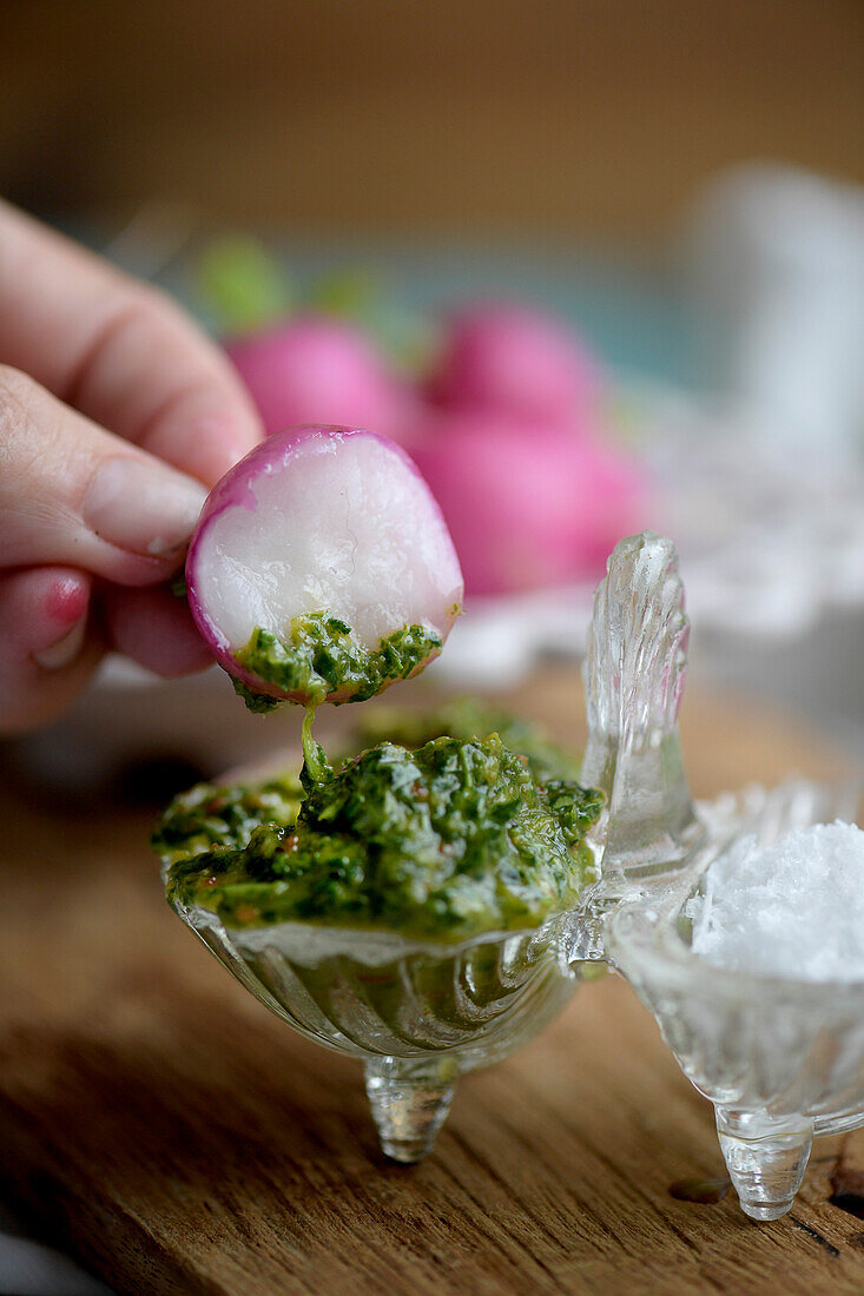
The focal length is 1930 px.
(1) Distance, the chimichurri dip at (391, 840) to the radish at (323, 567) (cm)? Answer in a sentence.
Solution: The chimichurri dip at (391, 840) and the radish at (323, 567) are 3.3 centimetres apart.
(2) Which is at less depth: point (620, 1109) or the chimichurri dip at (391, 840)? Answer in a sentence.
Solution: Between point (620, 1109) and the chimichurri dip at (391, 840), the one that comes first in depth is the chimichurri dip at (391, 840).
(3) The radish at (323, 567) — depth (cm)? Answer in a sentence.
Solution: In this image, the depth of the radish at (323, 567) is roughly 21.6 centimetres.
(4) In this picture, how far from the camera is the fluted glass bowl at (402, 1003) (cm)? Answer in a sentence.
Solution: From where the picture was taken, the fluted glass bowl at (402, 1003) is about 21.0 centimetres away.
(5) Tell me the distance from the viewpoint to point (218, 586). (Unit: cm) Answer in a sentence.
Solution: Point (218, 586) lies at roughly 21.3 centimetres from the camera.
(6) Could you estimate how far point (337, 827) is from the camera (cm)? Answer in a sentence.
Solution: The range from the camera to point (337, 827) is 20.9 centimetres.
